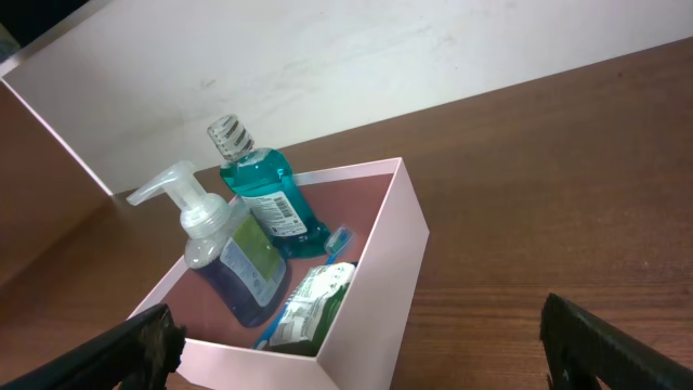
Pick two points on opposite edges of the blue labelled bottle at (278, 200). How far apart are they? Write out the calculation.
True size ~ 17.7 cm
Edge pixels: (217, 120), (320, 255)
Apparent size = sqrt((320 - 217)**2 + (255 - 120)**2) = 170 px
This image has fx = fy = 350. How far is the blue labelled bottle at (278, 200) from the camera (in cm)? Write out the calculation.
Depth = focal length * true size / apparent size = 350 * 17.7 / 170 = 36.4 cm
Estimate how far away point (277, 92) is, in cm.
66.9
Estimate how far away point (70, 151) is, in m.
0.929
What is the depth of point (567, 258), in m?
0.273
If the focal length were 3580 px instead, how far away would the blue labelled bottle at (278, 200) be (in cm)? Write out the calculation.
Depth = focal length * true size / apparent size = 3580 * 17.7 / 170 = 372.7 cm
